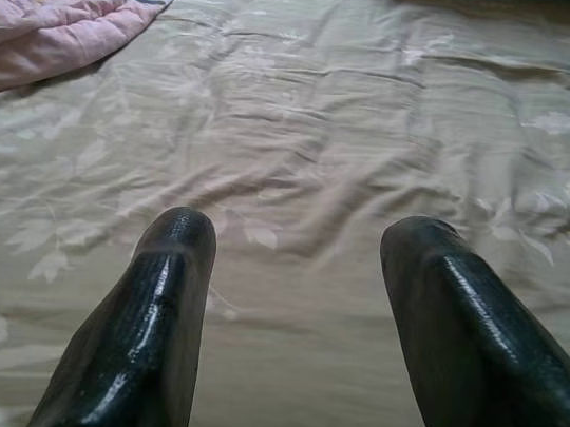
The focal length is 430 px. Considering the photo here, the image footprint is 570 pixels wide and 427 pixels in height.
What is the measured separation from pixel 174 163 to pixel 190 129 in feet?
0.206

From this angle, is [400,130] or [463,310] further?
[400,130]

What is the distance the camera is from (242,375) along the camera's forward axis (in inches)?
11.94

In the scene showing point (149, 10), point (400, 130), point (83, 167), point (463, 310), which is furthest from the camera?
point (149, 10)

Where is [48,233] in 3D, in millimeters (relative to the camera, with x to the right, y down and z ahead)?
(-205, 17, 356)

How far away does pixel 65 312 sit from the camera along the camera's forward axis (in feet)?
1.029

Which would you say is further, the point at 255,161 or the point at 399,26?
the point at 399,26

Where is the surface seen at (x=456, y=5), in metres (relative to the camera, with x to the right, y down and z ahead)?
(0.331, -0.403, 0.823)

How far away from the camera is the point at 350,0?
2.571 ft

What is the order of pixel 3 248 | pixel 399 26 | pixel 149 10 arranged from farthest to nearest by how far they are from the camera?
pixel 399 26 → pixel 149 10 → pixel 3 248

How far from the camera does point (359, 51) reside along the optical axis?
66.1cm

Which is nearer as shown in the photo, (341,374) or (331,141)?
(341,374)

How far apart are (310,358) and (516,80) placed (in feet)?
1.897

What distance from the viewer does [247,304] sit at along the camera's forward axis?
0.341 m

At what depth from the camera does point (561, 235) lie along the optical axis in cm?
44.3

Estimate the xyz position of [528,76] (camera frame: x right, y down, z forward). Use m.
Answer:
(0.383, -0.217, 0.677)

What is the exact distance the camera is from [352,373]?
316 millimetres

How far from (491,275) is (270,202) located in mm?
350

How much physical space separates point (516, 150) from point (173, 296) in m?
0.572

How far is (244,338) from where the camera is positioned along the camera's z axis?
0.321 metres

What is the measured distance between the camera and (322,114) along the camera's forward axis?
1.756 ft

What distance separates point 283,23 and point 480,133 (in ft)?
1.173

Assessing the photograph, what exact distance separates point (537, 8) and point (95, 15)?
32.70 inches
